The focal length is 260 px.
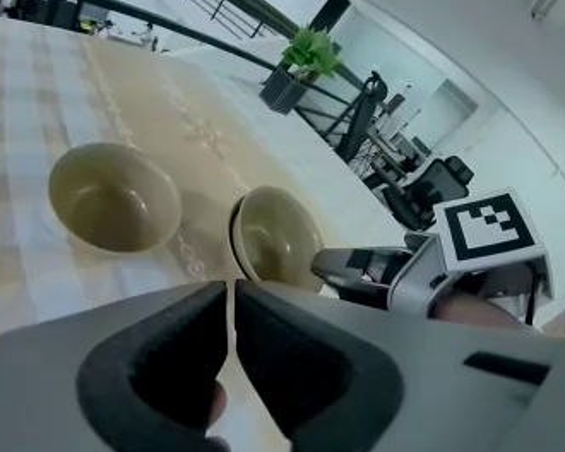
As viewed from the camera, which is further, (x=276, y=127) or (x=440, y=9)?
(x=440, y=9)

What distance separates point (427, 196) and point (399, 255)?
10.026ft

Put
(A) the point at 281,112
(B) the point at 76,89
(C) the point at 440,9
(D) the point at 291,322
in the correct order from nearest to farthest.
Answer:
(D) the point at 291,322, (B) the point at 76,89, (A) the point at 281,112, (C) the point at 440,9

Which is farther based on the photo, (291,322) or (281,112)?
(281,112)

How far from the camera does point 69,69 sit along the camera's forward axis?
0.258 metres

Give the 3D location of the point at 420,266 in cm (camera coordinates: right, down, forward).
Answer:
(9.3, 3.0, 17.7)

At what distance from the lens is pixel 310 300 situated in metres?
0.102

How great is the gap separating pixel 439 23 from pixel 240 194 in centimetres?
462.4

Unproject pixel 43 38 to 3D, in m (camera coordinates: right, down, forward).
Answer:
(-0.400, -0.296, 0.240)

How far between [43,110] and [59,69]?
0.369 ft

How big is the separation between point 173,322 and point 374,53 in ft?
20.284

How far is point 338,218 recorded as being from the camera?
563 mm

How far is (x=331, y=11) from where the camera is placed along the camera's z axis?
164.41 inches

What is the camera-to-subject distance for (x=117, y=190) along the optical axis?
0.732ft

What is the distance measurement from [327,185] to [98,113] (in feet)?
1.723

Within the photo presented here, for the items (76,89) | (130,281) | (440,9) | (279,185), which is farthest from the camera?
(440,9)

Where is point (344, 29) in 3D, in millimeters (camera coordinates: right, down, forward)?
(1556, -4098, 4578)

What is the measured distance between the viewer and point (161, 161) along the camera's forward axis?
307mm

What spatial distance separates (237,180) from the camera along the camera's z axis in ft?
1.308

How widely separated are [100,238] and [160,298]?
0.514 ft

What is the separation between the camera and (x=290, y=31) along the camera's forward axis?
0.957 m

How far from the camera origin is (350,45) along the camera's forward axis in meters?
4.714

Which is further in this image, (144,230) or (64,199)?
(144,230)
